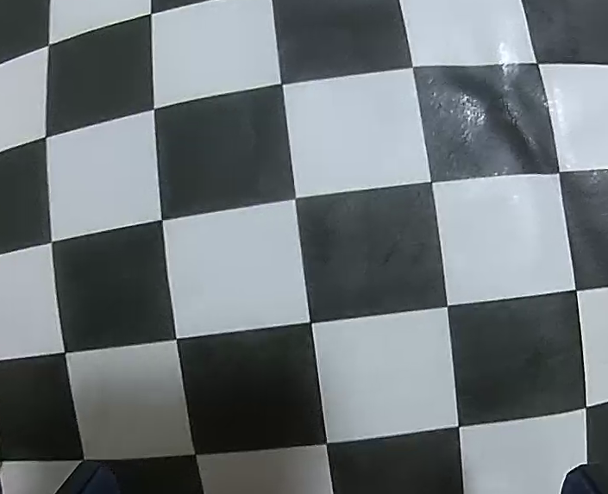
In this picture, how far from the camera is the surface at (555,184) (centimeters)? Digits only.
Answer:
15.6
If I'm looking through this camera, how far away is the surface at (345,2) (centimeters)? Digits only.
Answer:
16.4
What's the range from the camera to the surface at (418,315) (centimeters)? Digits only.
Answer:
15.8
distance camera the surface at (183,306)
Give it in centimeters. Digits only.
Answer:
16.5
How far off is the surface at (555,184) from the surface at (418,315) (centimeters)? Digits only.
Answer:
6.1
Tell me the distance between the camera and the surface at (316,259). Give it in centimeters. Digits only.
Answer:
16.1
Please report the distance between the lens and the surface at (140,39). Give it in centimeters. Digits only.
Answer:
17.1
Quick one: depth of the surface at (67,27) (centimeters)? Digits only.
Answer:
17.4
